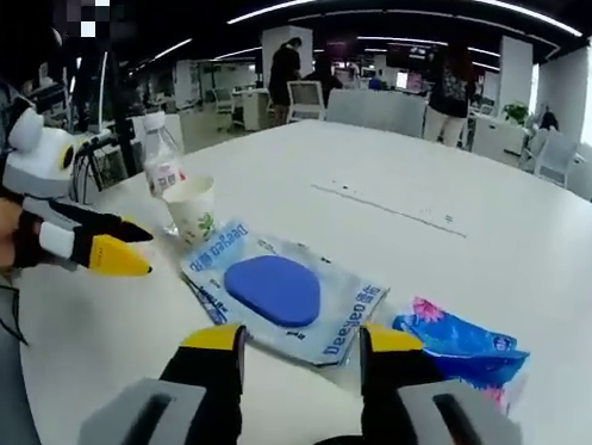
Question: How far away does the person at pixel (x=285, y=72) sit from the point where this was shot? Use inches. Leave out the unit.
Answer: 115.1

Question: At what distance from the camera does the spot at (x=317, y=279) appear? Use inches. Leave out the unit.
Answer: 10.0

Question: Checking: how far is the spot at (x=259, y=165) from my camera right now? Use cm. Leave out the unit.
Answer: 58.5

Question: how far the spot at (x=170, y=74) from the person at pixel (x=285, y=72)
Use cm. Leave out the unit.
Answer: 323.9

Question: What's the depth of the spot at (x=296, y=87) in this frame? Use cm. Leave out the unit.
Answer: 270.9

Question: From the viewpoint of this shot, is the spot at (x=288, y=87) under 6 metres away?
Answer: yes

